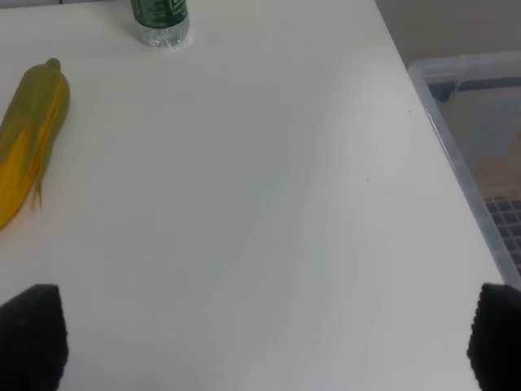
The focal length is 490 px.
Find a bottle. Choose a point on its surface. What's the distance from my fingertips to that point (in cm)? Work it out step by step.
Where the fingertips would meet: pixel (272, 319), depth ≈ 12.0 cm
Bottle: pixel (164, 22), depth ≈ 54.7 cm
Forward = object depth − fingertip depth = 54.7 − 12.0 = 42.7 cm
Right of the fingertips ≈ -11.0 cm
Down from the fingertips ≈ -22.0 cm
Straight-line distance = √(forward² + right² + down²) = √(42.7² + (-11.0)² + (-22.0)²) = 49.3 cm
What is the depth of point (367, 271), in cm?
41.0
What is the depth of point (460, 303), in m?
0.395
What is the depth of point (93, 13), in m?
0.611
